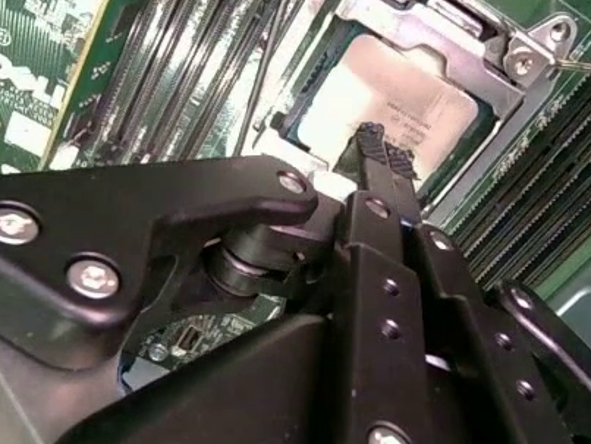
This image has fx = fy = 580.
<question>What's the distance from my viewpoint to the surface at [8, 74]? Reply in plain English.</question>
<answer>7.2 in or so.</answer>
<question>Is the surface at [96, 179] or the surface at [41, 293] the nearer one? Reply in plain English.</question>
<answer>The surface at [41, 293] is in front.</answer>
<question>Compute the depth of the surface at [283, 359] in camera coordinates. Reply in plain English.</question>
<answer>Somewhere near 3.1 in.</answer>
